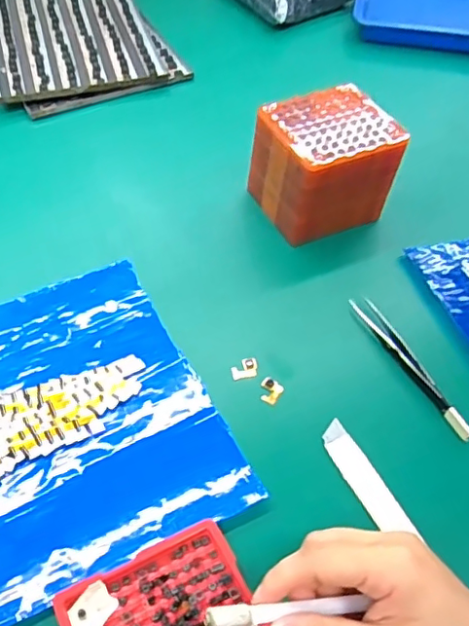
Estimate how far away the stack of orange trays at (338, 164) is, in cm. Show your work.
Opposite edges: (252, 146), (407, 146)
Actual size ~ 12.9 cm
Apparent size = 407 - 252 = 155 px
Focal length ~ 580 px
Depth = focal length * actual size / apparent size = 580 * 12.9 / 155 = 48.3 cm
